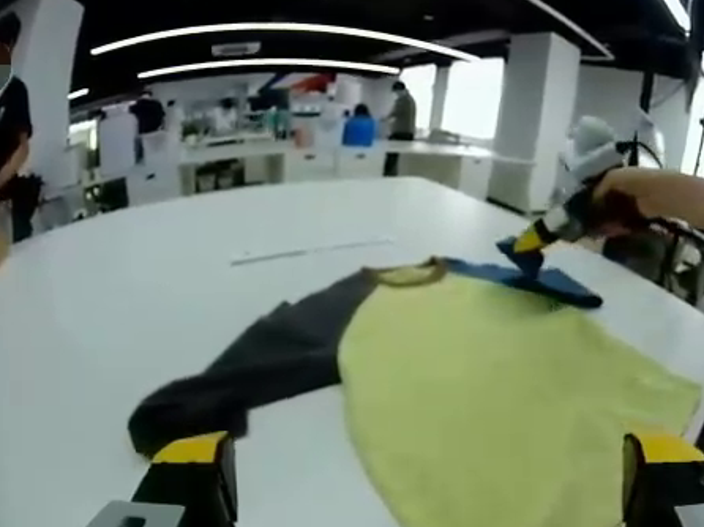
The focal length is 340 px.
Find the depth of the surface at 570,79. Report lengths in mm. 3394
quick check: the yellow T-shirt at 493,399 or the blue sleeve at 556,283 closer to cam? yellow T-shirt
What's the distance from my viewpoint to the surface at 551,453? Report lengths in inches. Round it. 8
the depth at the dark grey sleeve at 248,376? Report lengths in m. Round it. 0.28
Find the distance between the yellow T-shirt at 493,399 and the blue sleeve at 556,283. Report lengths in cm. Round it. 29
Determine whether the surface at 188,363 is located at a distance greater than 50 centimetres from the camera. no
